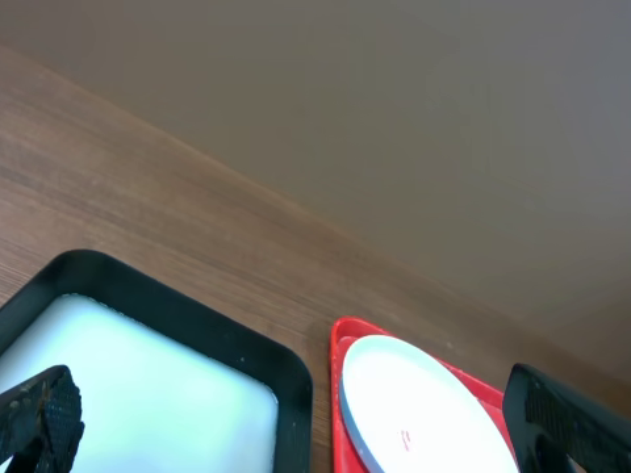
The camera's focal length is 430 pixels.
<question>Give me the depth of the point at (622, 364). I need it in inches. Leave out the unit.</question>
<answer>33.5</answer>
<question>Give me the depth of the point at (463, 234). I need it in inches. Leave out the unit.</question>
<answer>26.3</answer>
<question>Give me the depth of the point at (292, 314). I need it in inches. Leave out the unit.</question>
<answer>16.1</answer>
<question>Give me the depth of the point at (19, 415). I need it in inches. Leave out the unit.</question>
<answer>2.9</answer>
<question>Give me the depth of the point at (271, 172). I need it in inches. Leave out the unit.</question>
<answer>23.3</answer>
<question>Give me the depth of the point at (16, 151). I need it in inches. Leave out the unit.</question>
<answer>14.1</answer>
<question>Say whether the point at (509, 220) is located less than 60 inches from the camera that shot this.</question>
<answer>Yes</answer>
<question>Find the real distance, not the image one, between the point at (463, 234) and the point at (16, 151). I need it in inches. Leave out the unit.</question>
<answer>23.0</answer>
